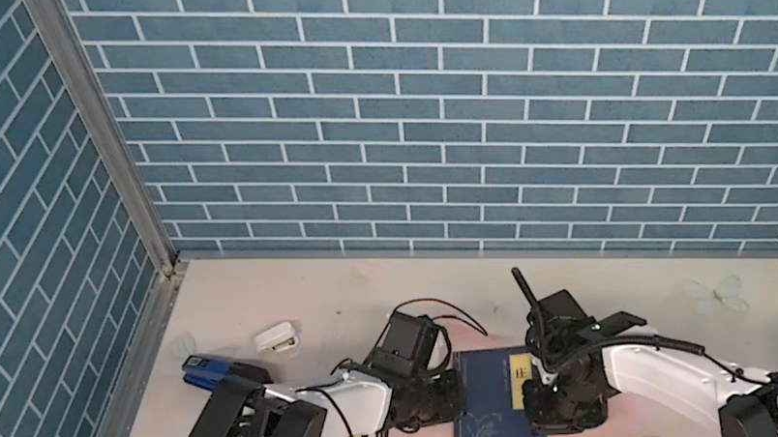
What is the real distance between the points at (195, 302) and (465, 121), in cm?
53.5
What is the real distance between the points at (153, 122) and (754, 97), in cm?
88.9
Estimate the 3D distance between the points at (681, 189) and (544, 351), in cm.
47.3
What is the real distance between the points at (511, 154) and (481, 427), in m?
0.428
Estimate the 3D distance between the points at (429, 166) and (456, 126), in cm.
8.6
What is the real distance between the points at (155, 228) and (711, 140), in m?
0.917
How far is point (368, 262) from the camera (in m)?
1.222
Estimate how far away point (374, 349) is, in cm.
84.9
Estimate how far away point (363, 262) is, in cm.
123.1
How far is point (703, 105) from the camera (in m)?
1.042
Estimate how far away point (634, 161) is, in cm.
112.5
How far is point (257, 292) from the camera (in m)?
1.194
